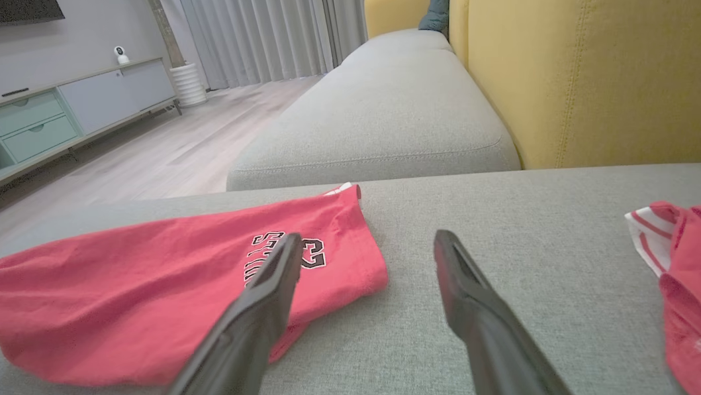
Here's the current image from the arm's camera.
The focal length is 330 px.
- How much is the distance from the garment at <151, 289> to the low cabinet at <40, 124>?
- 2.438 m
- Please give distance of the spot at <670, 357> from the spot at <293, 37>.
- 3.958 m
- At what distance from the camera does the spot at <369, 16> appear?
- 2.601 m
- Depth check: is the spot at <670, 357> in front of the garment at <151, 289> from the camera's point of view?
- Yes
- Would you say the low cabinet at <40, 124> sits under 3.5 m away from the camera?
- Yes
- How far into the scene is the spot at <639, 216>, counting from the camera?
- 0.208 m
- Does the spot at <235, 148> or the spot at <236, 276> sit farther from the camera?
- The spot at <235, 148>
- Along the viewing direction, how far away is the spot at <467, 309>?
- 0.076 m
